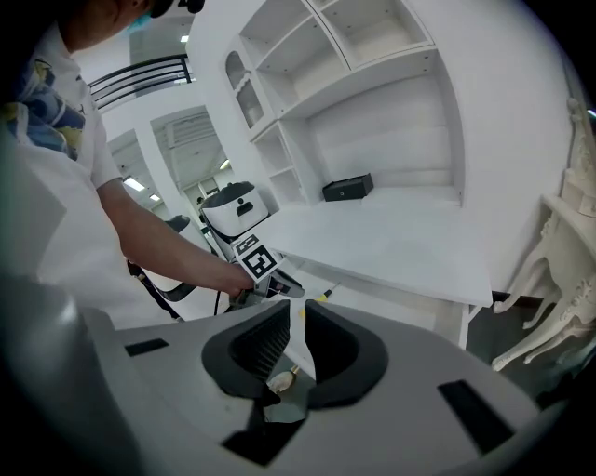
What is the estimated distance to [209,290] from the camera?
3.046 feet

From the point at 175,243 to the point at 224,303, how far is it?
38.23 inches

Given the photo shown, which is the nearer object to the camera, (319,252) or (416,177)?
(319,252)

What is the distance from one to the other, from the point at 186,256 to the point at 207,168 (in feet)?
19.47

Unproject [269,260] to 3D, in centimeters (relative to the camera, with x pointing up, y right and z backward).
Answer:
(-5.1, -6.1, -28.2)

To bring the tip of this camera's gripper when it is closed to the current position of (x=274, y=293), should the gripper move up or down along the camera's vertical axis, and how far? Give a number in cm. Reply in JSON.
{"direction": "down", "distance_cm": 8.3}

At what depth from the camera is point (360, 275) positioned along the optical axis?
0.999 feet

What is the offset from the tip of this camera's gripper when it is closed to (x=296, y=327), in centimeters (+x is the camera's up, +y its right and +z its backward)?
(-21.5, -0.1, -26.1)

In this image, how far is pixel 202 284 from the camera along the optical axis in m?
0.24

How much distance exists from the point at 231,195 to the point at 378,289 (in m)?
1.21

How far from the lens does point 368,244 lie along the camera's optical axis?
37.5 centimetres

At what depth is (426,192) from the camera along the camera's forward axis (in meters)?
0.46

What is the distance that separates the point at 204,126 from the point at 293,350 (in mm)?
3684

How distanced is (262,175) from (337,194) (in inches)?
36.29

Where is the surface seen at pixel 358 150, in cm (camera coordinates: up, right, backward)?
(45.5, 31.6, -64.9)

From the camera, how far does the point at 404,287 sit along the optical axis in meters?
0.23

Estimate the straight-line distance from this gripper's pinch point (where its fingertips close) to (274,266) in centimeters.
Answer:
18.5

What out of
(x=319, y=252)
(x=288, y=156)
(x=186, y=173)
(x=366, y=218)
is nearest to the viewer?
(x=319, y=252)

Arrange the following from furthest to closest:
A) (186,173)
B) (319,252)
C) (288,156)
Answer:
(186,173) > (288,156) > (319,252)

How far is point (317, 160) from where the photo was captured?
0.79 metres

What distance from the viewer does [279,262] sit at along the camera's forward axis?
0.29m

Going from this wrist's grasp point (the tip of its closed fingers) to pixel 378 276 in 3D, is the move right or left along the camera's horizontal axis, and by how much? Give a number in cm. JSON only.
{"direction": "right", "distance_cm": 17.8}

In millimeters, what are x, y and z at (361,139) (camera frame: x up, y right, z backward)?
(493, 321, -608)

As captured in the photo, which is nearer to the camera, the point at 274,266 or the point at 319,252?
the point at 274,266

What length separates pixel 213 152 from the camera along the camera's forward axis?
11.835 ft

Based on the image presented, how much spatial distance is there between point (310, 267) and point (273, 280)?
28.4cm
